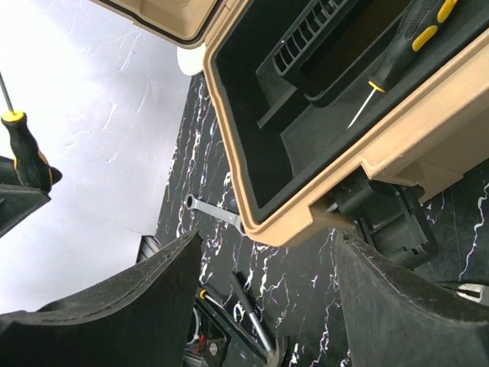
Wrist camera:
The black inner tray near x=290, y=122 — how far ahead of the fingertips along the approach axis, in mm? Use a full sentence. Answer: The gripper's remaining advance to be level with the black inner tray near x=290, y=122 is 188mm.
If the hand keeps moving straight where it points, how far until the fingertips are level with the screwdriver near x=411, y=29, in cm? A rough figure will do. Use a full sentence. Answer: To be level with the screwdriver near x=411, y=29, the gripper must still advance 15cm.
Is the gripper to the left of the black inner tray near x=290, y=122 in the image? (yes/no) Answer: yes
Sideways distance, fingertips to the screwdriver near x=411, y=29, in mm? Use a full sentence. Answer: Taken left-right from the claw, the screwdriver near x=411, y=29 is located 95mm right.
